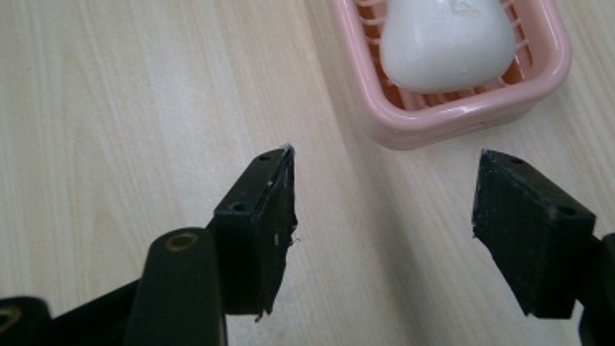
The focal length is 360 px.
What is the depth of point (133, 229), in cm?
16.5
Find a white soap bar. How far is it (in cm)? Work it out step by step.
Position in the image: (448, 43)
Edge pixels: (385, 21), (504, 16)
Apparent size = √((504 - 385)² + (21 - 16)²) = 119 px
Actual size ≈ 4.3 cm
Distance from the camera = focal length · actual size / apparent size = 360 · 4.3 / 119 = 13.0 cm
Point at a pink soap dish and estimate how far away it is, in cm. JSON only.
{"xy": [412, 120], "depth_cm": 13.7}
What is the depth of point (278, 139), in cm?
16.9
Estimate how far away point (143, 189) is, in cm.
16.8
